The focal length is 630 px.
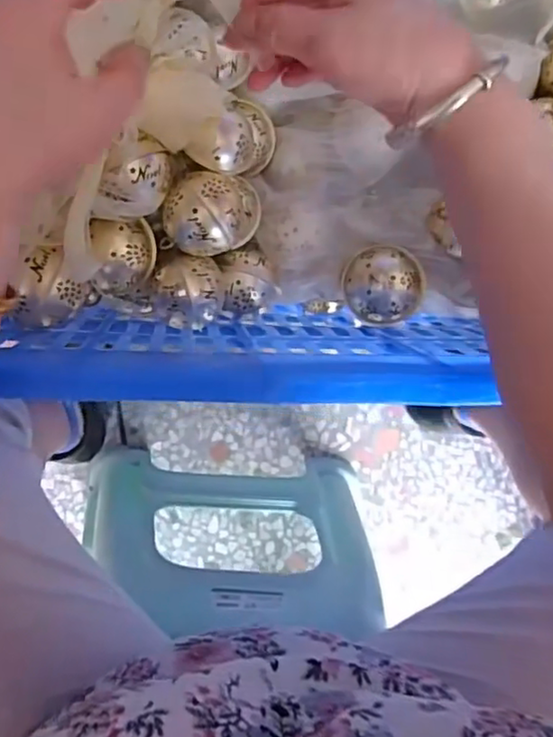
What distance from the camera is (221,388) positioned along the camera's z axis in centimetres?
32.5

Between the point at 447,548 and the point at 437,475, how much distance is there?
0.271 ft

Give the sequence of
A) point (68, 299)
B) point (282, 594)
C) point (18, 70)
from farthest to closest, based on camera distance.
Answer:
point (282, 594) > point (68, 299) > point (18, 70)

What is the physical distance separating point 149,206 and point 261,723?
279 millimetres

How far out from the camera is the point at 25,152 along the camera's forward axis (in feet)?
0.74

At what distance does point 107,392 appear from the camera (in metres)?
0.32

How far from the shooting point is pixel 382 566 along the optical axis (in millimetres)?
807

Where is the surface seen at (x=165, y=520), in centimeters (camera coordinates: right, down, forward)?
(-13.5, 17.3, 77.4)

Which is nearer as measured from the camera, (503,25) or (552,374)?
(552,374)

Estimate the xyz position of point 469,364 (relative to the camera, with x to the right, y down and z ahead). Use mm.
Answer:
(95, -5, 339)

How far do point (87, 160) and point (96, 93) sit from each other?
1.08 inches

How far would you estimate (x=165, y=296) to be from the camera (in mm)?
421

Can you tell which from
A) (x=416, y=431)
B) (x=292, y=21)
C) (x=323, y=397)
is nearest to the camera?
(x=292, y=21)

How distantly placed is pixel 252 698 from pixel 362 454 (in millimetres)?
543

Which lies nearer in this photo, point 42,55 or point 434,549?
point 42,55

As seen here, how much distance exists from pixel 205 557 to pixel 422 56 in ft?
2.13

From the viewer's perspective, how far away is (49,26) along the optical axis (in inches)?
8.48

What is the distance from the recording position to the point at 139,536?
60.1 centimetres

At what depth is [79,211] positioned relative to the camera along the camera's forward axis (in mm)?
346

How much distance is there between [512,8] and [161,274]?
0.34 meters

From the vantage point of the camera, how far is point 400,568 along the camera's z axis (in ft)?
2.65

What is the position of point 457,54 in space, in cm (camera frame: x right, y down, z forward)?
(7.6, -13.3, 25.9)

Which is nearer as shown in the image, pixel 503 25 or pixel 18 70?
pixel 18 70
